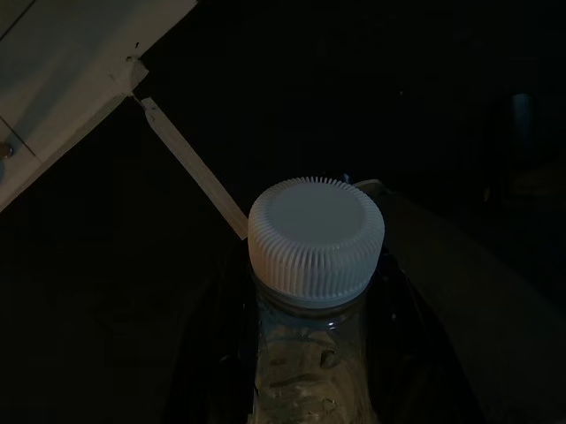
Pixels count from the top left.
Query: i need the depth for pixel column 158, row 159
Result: Estimated at 0.601 m.
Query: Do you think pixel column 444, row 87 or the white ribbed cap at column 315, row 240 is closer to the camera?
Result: Pretty sure it's the white ribbed cap at column 315, row 240.
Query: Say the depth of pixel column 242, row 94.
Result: About 0.575 m from the camera.
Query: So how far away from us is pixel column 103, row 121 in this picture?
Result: Pixel column 103, row 121 sits about 0.585 m away.
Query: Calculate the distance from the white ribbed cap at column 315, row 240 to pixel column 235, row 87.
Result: ~0.551 m
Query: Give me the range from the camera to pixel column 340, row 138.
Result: Approximately 0.578 m.
